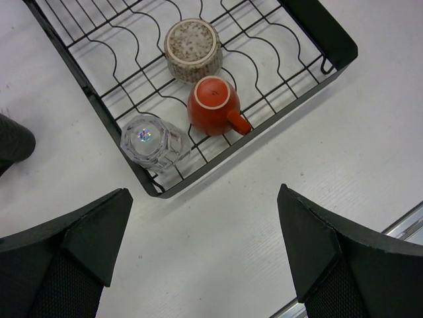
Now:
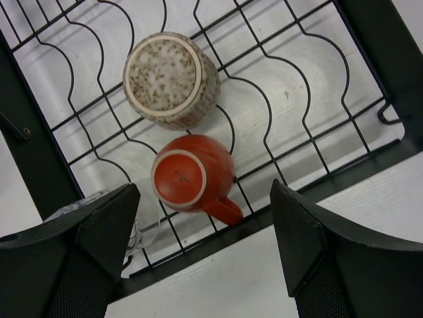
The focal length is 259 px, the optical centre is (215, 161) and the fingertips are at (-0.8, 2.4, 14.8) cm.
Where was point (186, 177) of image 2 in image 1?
[216, 91]
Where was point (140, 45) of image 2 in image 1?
[175, 25]
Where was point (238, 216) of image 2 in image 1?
[248, 125]
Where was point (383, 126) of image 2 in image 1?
[324, 75]
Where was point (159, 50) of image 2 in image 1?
[187, 28]
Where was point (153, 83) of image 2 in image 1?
[184, 47]
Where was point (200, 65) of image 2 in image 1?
[214, 34]
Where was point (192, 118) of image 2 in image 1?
[209, 70]
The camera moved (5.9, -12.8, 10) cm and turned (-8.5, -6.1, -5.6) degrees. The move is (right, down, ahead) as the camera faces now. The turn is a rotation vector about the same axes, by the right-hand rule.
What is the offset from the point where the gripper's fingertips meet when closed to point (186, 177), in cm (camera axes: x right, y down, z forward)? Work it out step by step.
Same point in image 1: (216, 91)
Lens distortion: small
Without the rotation = (216, 91) rotated by (8.5, 6.1, 5.6) degrees = (254, 49)
Disparity in y = 49 - 177 = -128 px
Pixels from centre = 49 - 161 = -112 px
Depth = (focal length · move down - pixels from centre · move ahead) / disparity = (259 · (-12.8) - (-112) · 10) / (-128) = (-3315.2 - (-1120)) / (-128) = -2195.2 / (-128) = 17.1 cm
Right of the camera = (x - centre x) · depth / focal length = (186 - 215) · 17.1 / 259 = -1.9 cm
Down from the camera = (y - centre y) · depth / focal length = (177 - 161) · 17.1 / 259 = 1.1 cm
Offset = (right, down, depth) - fingertips = (-1.9, 1.1, 17.1) - (-0.8, 2.4, 14.8) = (-1.1, -1.3, 2.3) cm
Would closing now pinch that exact spot? no
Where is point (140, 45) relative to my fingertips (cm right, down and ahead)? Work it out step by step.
Same point in image 1: (175, 25)
Lens distortion: small
Without the rotation = (175, 25) rotated by (8.5, 6.1, 5.6) degrees = (217, -29)
Disparity in x = 217 - 140 = 77 px
Pixels from centre = 217 - 215 = 2 px
Depth = (focal length · move right - pixels from centre · move ahead) / disparity = (259 · 5.9 - 2 · 10) / 77 = (1528.1 - 20) / 77 = 1508.1 / 77 = 19.6 cm
Right of the camera = (x - centre x) · depth / focal length = (140 - 215) · 19.6 / 259 = -5.7 cm
Down from the camera = (y - centre y) · depth / focal length = (45 - 161) · 19.6 / 259 = -8.8 cm
Offset = (right, down, depth) - fingertips = (-5.7, -8.8, 19.6) - (-0.8, 2.4, 14.8) = (-4.9, -11.2, 4.8) cm
Would closing now pinch that exact spot? no
